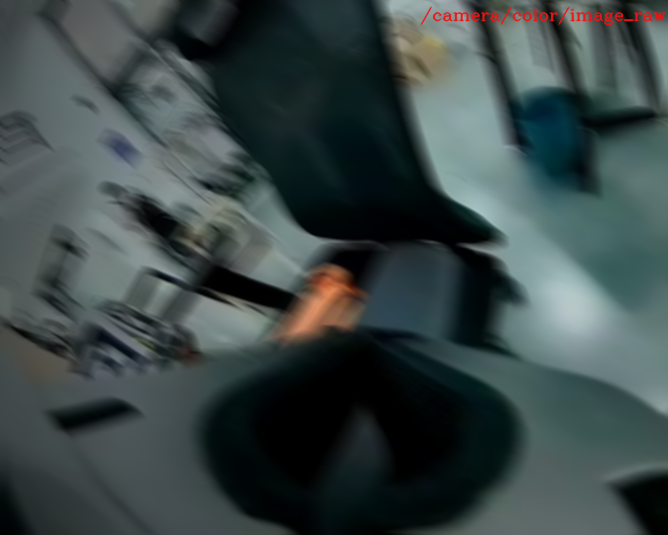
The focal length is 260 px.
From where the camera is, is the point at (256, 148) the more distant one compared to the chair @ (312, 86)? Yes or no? yes
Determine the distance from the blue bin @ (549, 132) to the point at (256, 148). 35.4 inches
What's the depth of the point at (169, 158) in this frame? 127.4 inches
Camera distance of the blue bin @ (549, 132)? 24.1 inches
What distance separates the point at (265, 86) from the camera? 15.9 inches
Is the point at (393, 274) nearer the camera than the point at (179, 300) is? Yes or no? yes
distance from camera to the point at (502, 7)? 66.9 inches
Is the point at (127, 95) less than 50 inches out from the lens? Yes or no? no
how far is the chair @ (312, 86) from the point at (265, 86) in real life 4.9 inches
